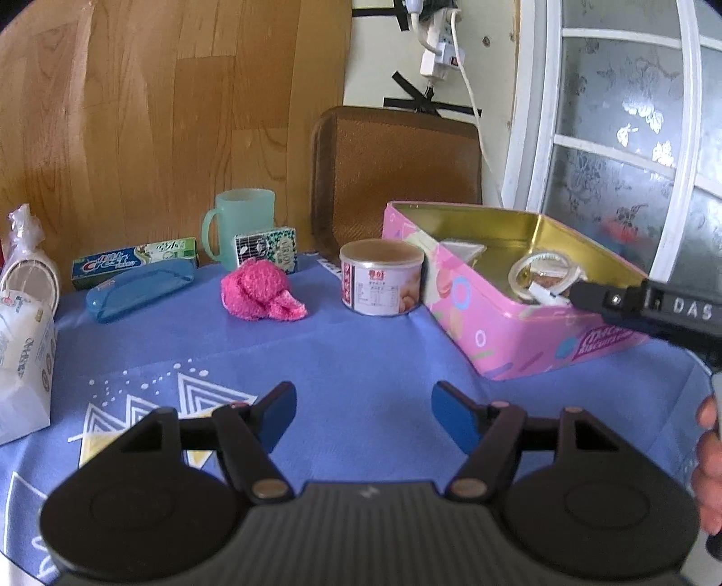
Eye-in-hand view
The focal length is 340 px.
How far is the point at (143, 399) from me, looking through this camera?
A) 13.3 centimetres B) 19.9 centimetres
B)
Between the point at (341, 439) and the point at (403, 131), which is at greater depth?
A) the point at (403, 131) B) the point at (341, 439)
A)
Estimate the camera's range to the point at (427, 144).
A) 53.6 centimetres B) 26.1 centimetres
A)
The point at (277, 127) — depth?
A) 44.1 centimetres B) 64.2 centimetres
A)
